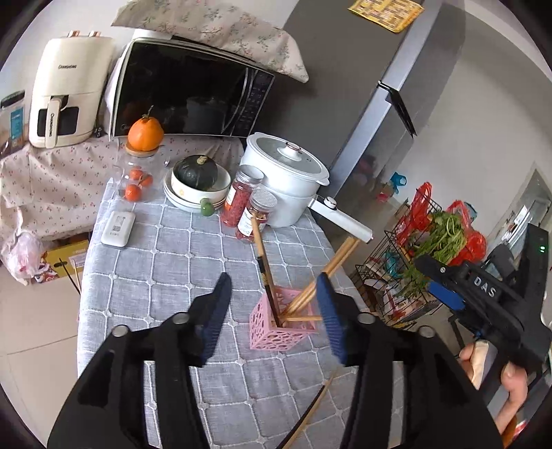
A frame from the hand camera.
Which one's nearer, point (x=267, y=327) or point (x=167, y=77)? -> point (x=267, y=327)
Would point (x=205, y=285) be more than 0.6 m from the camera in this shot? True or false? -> false
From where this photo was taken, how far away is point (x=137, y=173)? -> approx. 0.435 m
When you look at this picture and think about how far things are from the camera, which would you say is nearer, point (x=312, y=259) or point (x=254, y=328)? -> point (x=254, y=328)
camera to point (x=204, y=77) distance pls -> approx. 0.433 m
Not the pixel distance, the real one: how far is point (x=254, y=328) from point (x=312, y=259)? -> approx. 0.277 m
